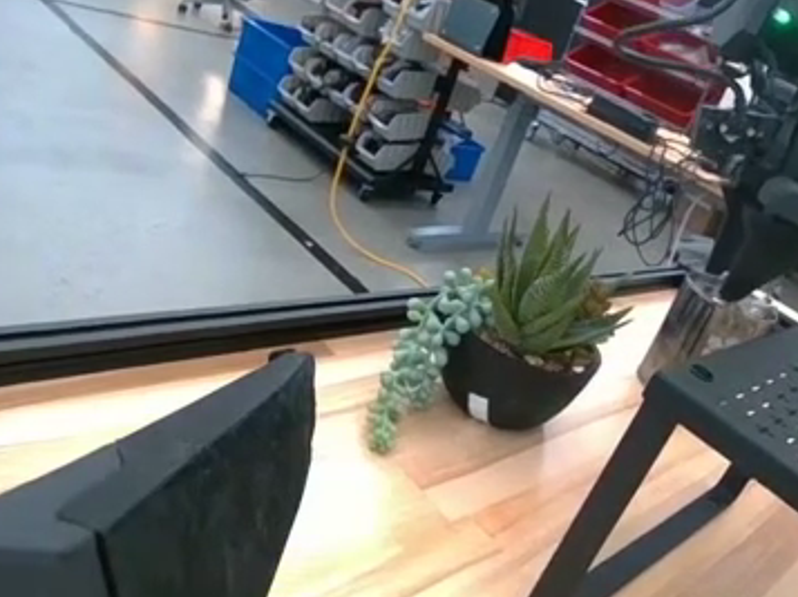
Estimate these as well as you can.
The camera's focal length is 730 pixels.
How far apart are the fingertips and the small green potted plant near [521, 367]? Answer in a sentence. The fingertips are 30.7 centimeters from the small green potted plant near [521, 367].
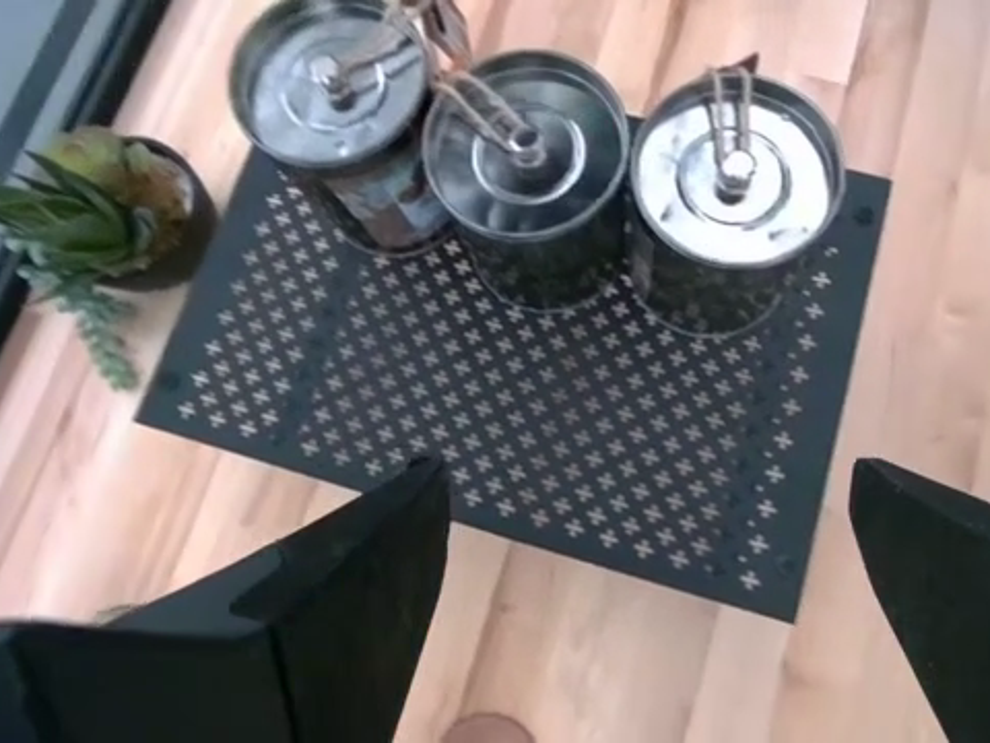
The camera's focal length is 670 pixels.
How far apart are the fingertips and the small green potted plant? Answer in a sentence. The fingertips are 42.2 centimeters from the small green potted plant.
